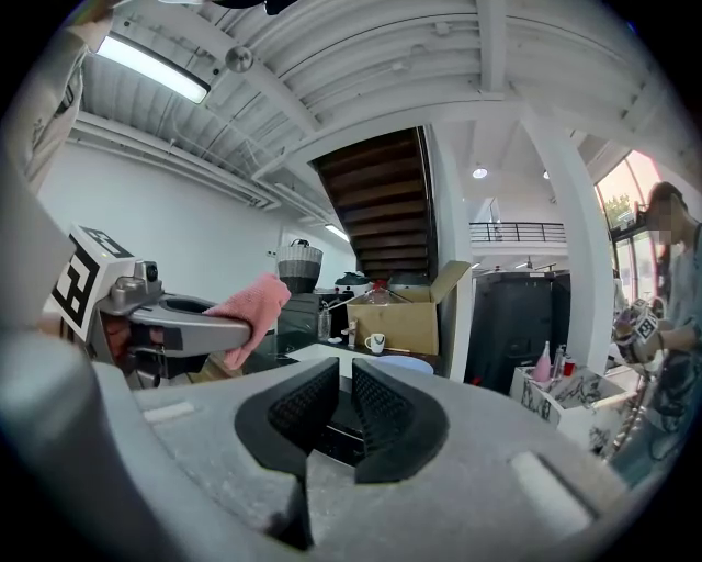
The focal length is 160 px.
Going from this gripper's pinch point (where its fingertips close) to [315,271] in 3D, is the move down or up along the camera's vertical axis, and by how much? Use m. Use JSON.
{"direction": "up", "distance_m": 0.116}

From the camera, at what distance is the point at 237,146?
5.000 ft

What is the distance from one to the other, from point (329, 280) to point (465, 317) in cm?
335.1

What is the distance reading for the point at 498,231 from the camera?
175.35 inches

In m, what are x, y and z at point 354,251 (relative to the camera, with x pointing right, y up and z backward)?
(0.122, 0.464, -2.850)

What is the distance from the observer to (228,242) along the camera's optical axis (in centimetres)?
220.0

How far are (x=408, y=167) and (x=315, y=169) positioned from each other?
109.5 cm

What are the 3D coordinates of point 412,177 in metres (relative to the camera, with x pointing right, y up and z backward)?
(0.763, 1.188, -1.702)

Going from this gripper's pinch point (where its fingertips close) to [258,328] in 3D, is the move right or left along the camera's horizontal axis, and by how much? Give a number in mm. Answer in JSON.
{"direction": "left", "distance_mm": 76}

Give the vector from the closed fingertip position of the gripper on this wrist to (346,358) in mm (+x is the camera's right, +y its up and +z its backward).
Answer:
(-2, -348, -683)

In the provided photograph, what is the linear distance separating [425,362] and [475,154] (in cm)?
374.4

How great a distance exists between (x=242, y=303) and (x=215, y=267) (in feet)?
8.73

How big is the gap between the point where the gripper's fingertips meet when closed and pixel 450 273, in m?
1.01

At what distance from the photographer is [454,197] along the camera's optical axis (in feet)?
3.19

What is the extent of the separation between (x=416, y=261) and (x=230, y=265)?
2.96 metres

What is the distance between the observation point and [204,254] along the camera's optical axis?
1910mm

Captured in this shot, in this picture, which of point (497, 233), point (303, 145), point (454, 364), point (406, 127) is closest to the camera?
point (454, 364)

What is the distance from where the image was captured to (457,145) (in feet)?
7.04

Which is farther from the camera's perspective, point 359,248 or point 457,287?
point 359,248

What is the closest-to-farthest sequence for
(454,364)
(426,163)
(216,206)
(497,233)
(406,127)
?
(454,364)
(406,127)
(426,163)
(216,206)
(497,233)

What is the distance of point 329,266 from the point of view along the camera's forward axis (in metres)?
4.05

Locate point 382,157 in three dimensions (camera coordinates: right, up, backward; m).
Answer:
(0.385, 1.352, -1.598)

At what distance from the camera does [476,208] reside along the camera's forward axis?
13.661 ft

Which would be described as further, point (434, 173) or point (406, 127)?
point (434, 173)

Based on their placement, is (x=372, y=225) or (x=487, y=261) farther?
(x=487, y=261)

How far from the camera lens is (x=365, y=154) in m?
1.56

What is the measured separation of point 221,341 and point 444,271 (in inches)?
49.18
